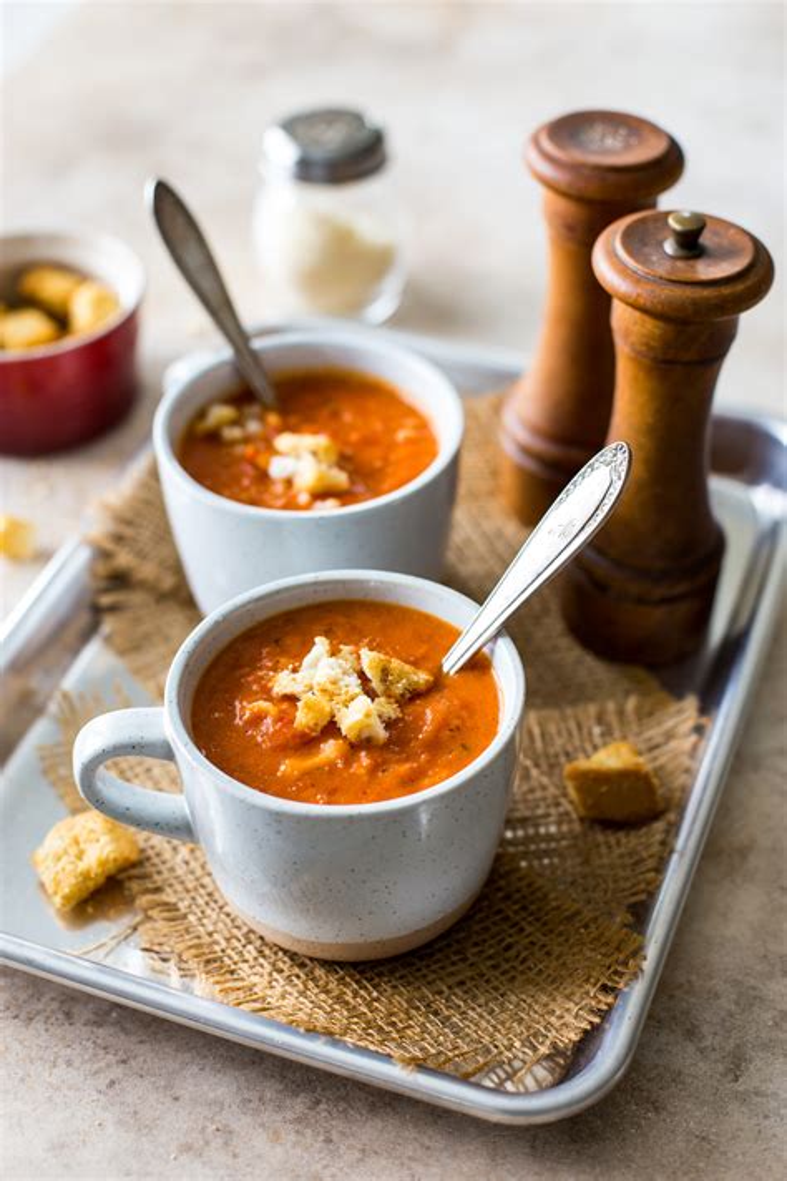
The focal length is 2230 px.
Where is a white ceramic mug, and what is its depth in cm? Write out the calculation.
Position in the image: (319, 842)
Edges: (90, 723), (492, 859)
Span in the image = sqrt((492 - 90)^2 + (859 - 723)^2) = 424 px
Physical span: about 12.3 cm
Depth = focal length * physical span / span in the image = 2230 * 12.3 / 424 = 64.7 cm
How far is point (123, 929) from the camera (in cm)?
68.8
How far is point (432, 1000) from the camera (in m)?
0.658
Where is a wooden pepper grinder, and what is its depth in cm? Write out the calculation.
Position in the image: (663, 431)
Edges: (636, 660), (689, 215)
Span in the image = sqrt((689 - 636)^2 + (660 - 215)^2) = 448 px
Physical span: about 14.7 cm
Depth = focal length * physical span / span in the image = 2230 * 14.7 / 448 = 73.2 cm
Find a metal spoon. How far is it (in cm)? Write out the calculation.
Position in the image: (548, 547)
Edges: (445, 673), (628, 447)
Span in the image = sqrt((628 - 445)^2 + (673 - 447)^2) = 291 px
Physical span: about 8.7 cm
Depth = focal length * physical span / span in the image = 2230 * 8.7 / 291 = 66.7 cm
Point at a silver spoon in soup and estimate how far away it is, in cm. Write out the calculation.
Position in the image: (206, 281)
Edges: (151, 180), (273, 409)
Span in the image = sqrt((273 - 151)^2 + (409 - 180)^2) = 259 px
Physical span: about 9.3 cm
Depth = focal length * physical span / span in the image = 2230 * 9.3 / 259 = 80.1 cm
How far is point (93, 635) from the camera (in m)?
0.803
